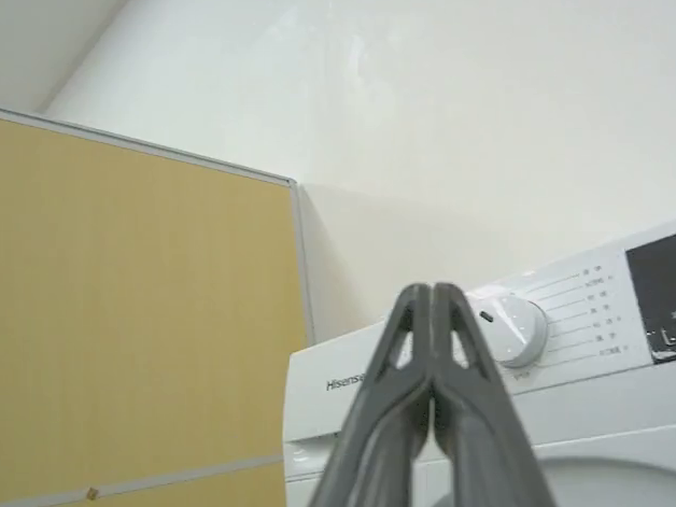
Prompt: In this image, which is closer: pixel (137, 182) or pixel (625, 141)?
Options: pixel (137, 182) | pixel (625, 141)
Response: pixel (625, 141)

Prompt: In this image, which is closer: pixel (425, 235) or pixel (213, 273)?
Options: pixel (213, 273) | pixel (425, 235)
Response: pixel (425, 235)

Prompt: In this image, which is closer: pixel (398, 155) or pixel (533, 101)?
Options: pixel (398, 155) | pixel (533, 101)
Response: pixel (533, 101)

